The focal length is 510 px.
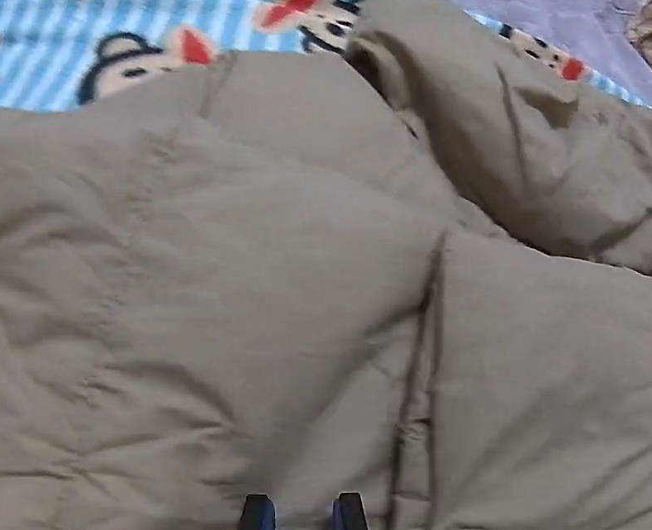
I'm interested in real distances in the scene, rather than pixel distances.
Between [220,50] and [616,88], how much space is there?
0.275 metres

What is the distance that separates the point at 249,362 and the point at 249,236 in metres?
0.034

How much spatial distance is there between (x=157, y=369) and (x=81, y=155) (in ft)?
0.217

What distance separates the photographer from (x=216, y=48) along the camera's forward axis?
0.241m

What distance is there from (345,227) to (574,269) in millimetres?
78

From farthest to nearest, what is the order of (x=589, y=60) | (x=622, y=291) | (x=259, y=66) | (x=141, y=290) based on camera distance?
(x=589, y=60) → (x=259, y=66) → (x=622, y=291) → (x=141, y=290)

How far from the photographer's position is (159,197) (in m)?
0.132

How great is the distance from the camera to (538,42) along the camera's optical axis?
30.8 centimetres

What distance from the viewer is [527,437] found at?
117 millimetres

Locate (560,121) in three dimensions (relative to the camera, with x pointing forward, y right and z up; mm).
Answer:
(197, 98, 65)

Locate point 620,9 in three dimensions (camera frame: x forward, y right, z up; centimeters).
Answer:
(47.9, 34.0, 32.3)

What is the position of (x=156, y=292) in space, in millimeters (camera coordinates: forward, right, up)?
(121, -42, -6)

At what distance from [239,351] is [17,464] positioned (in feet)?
0.197

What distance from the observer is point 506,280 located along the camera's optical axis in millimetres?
146

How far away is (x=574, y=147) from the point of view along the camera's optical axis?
19.2 centimetres

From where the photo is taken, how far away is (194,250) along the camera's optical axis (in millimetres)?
128

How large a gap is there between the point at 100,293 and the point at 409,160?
11.6 centimetres

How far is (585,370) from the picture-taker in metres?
0.127

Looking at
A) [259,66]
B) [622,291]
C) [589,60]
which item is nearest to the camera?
[622,291]

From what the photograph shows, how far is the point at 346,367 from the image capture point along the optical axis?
5.08 inches

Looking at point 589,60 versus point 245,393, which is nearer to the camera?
point 245,393

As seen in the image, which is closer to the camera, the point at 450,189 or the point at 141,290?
the point at 141,290
